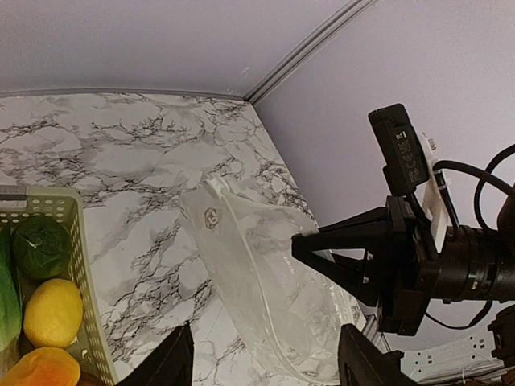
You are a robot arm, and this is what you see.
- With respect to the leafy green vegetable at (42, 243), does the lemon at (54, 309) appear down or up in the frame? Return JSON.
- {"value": "down"}
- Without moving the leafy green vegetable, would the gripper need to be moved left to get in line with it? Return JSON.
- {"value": true}
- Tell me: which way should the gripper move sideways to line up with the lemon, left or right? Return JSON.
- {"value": "left"}
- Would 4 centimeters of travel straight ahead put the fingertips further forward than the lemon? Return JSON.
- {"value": false}
